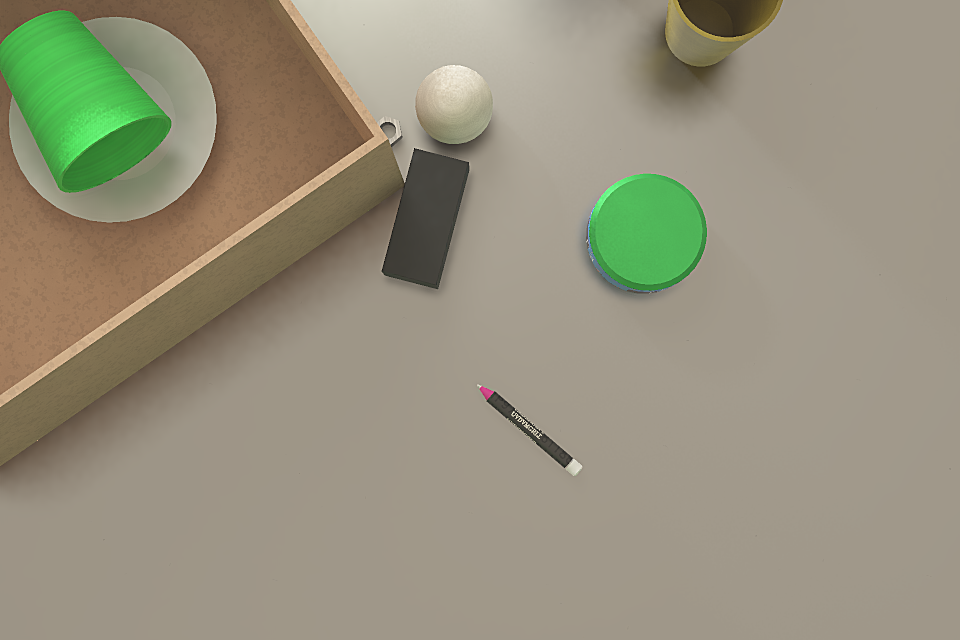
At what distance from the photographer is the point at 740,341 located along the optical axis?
934 millimetres

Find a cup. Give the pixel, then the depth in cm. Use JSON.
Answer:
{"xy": [79, 102], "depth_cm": 85.1}

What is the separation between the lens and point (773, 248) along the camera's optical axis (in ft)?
3.077

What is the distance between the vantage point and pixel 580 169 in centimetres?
94.2

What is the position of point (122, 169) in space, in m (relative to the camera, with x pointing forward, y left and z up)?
(0.932, 0.265, 0.111)

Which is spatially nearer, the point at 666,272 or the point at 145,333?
the point at 145,333

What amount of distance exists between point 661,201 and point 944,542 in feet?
1.070

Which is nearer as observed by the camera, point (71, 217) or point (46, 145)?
point (46, 145)

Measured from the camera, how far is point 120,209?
0.923 meters

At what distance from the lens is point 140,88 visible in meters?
0.886

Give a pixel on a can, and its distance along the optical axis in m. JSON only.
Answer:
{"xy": [646, 233], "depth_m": 0.904}

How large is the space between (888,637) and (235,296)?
0.537 metres

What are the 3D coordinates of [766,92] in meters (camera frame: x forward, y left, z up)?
(0.945, -0.215, 0.171)

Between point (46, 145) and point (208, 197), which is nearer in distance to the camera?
point (46, 145)

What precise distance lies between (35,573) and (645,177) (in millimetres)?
531

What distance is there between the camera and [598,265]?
2.994 feet

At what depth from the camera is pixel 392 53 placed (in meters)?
0.948

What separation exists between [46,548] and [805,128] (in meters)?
0.643

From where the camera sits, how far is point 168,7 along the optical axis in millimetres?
947
